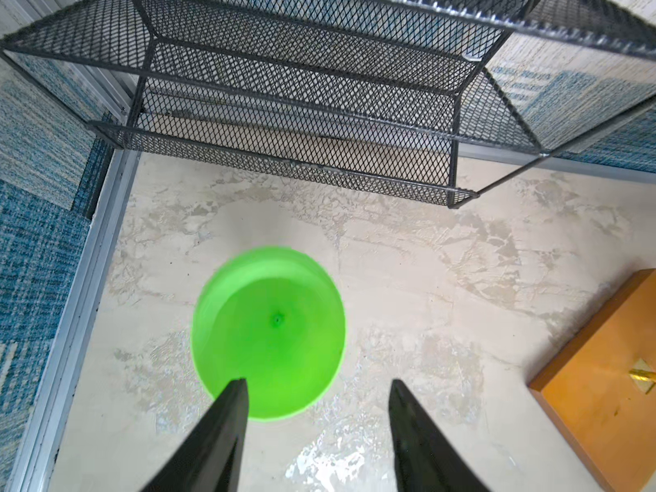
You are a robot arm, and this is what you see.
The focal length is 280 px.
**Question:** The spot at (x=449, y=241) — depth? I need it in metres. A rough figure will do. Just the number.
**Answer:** 0.35

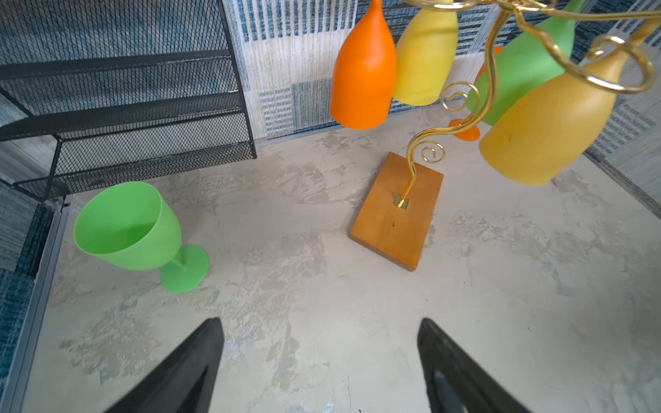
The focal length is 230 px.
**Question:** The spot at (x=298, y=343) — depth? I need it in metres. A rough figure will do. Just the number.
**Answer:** 0.33

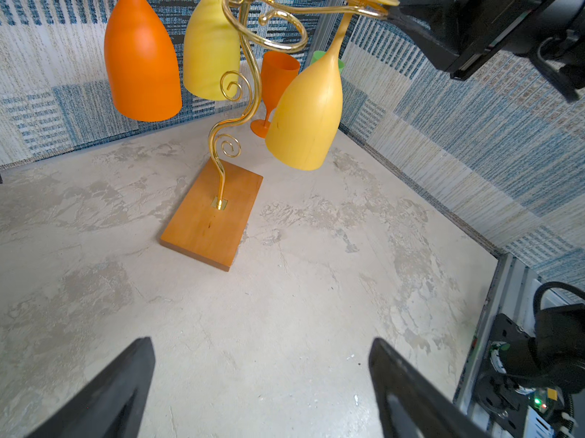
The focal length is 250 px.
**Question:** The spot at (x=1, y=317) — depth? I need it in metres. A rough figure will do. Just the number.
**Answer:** 0.26

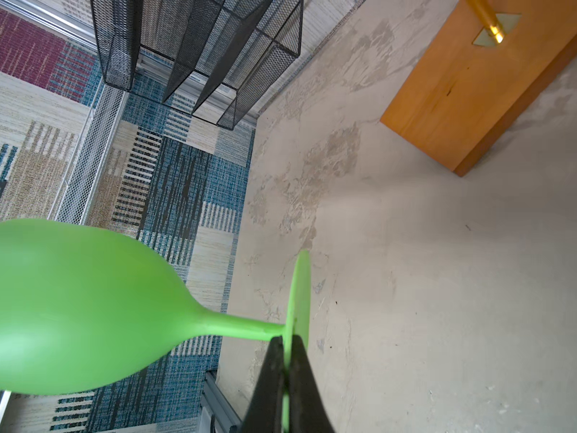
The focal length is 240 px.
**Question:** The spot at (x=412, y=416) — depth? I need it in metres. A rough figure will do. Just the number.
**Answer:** 0.22

